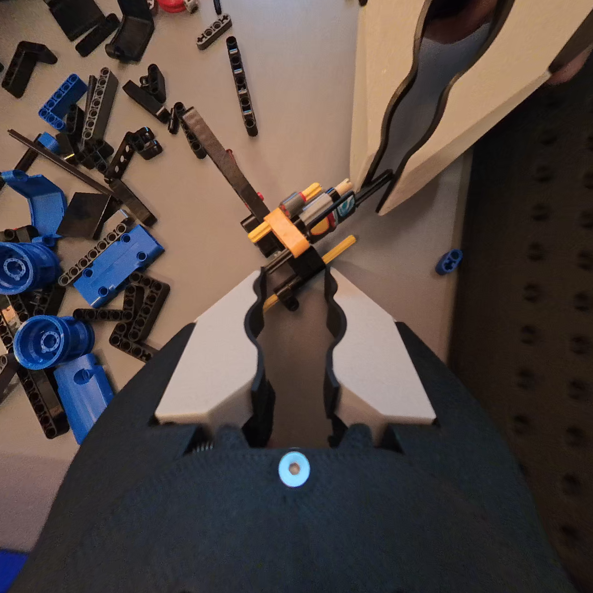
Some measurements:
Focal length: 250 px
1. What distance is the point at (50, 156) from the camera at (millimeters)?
170 millimeters
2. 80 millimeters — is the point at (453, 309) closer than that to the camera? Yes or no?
No
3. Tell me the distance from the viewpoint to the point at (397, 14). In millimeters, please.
81 millimeters
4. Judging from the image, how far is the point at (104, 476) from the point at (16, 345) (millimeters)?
150 millimeters
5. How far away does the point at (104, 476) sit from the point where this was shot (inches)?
2.0 inches
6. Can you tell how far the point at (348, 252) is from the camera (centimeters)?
15.6 centimeters
